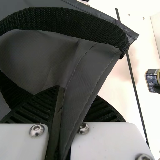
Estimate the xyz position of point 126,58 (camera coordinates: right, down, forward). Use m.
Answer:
(0.197, -0.092, 0.560)

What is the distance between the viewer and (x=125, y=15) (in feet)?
1.978

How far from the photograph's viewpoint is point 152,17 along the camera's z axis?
0.747m

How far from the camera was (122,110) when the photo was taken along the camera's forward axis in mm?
502

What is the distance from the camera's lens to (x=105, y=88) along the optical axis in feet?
1.534

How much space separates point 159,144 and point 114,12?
63.5 centimetres

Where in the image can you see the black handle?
[59, 20]

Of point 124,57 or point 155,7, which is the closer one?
point 124,57

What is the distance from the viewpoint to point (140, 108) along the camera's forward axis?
56.9 centimetres

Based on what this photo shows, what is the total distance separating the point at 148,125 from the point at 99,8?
541mm

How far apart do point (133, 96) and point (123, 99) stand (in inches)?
2.56

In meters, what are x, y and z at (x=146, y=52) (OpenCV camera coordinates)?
(0.341, -0.140, 0.667)

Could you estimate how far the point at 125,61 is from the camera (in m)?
0.556

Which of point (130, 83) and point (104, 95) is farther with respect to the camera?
point (130, 83)

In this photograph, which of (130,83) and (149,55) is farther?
(149,55)

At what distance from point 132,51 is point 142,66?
9.6 cm

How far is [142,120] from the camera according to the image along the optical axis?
56.6 cm

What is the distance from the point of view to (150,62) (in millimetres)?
673
